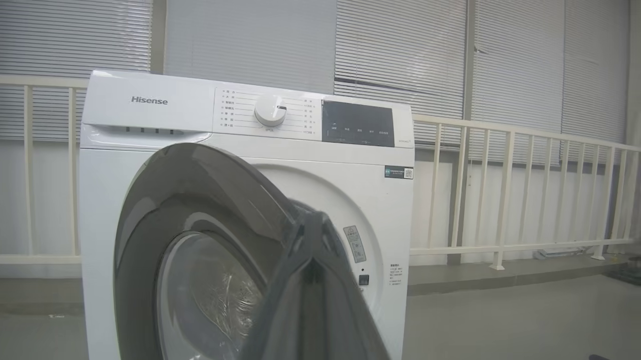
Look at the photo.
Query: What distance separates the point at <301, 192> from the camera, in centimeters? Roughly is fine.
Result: The depth is 45 centimeters.
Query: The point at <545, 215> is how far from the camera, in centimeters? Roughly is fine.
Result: Approximately 146 centimeters.
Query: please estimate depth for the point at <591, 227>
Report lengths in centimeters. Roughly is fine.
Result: 156 centimeters from the camera.
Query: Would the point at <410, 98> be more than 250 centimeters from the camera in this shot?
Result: No
